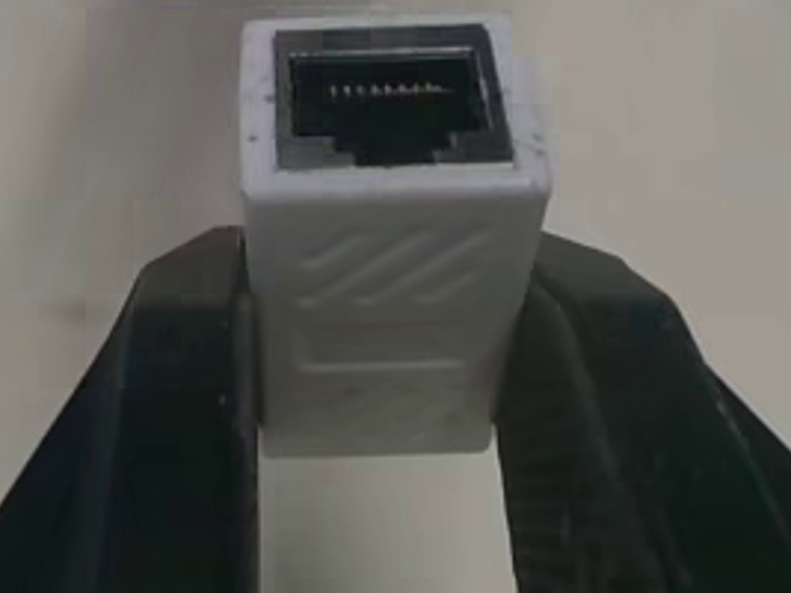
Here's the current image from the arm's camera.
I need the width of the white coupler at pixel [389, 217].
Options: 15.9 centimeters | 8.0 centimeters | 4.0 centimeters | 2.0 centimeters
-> 2.0 centimeters
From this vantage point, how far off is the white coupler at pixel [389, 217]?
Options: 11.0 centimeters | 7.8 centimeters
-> 7.8 centimeters
